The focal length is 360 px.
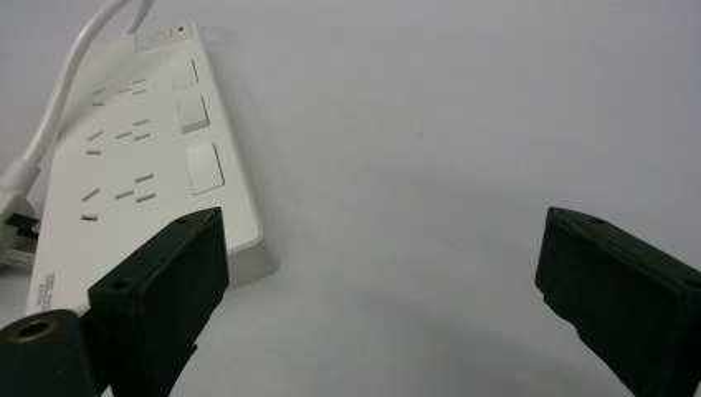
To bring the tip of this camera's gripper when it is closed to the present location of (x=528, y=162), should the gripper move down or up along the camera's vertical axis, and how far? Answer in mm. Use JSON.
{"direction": "up", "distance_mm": 24}

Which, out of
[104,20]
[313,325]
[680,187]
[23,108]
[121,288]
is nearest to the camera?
[121,288]

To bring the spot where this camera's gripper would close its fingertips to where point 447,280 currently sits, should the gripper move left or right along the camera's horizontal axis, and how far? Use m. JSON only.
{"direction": "right", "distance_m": 0.031}

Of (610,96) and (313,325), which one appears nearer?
(313,325)

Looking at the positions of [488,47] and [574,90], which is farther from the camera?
[488,47]

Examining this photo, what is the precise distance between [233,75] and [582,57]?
0.238m

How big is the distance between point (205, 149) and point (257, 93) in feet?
0.277

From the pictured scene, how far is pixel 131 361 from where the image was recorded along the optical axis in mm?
61

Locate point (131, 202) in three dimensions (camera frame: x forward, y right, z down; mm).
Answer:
(153, -93, 2)

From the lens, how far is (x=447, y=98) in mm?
220

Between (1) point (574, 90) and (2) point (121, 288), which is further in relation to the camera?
(1) point (574, 90)

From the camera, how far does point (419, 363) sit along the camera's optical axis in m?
0.127

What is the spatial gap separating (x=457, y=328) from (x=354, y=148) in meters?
0.107

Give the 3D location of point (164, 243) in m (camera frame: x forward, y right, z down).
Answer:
(0.074, -0.038, 0.010)

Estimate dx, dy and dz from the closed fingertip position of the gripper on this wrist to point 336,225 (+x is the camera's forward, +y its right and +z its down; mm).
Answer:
(54, -15, 6)

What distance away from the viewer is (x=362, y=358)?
0.424 ft

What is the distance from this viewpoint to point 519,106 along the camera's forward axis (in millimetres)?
209

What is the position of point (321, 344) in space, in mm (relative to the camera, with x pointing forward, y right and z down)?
(134, -11, 55)

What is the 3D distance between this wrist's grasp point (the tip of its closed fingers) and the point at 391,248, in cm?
4.8

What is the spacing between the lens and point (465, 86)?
226 millimetres

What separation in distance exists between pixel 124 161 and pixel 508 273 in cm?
17.9

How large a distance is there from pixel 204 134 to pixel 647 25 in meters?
0.308

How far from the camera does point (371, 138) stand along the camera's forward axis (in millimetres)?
202

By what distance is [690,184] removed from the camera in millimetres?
165

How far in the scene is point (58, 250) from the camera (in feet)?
0.459

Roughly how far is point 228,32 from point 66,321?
29.4cm

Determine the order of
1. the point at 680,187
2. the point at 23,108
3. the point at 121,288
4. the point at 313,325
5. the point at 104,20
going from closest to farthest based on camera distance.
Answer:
1. the point at 121,288
2. the point at 313,325
3. the point at 680,187
4. the point at 104,20
5. the point at 23,108
